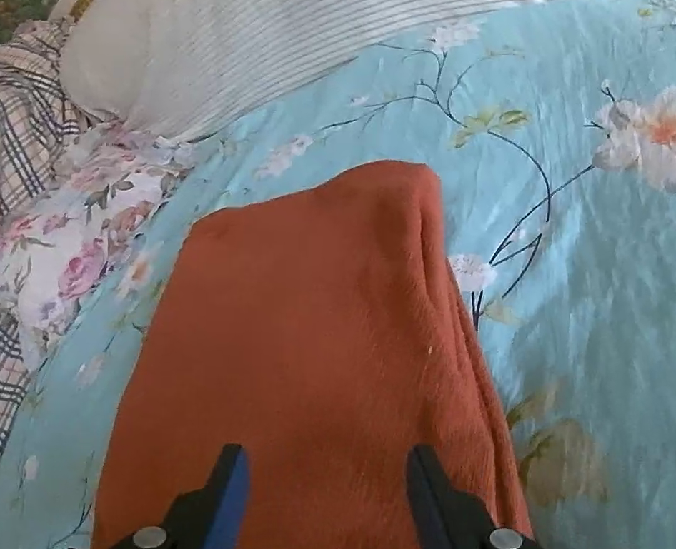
(1) is point (556, 209) more distant from the lens than the pink floral fabric at (73, 230)
Write 1 for yes and 0 for no.
Solution: 0
(2) Does point (474, 291) or point (81, 137) sit farther from the camera? Answer in a sentence.
Solution: Between point (474, 291) and point (81, 137), the one lying at greater depth is point (81, 137).
(3) Could you estimate how far point (106, 370) is from the camera? Tell me briefly.
Solution: In camera coordinates, point (106, 370) has a depth of 41.0cm.
(4) Let me know the depth of point (228, 373). Answer in a sentence.
Solution: The distance between the camera and point (228, 373) comes out to 22.5cm.
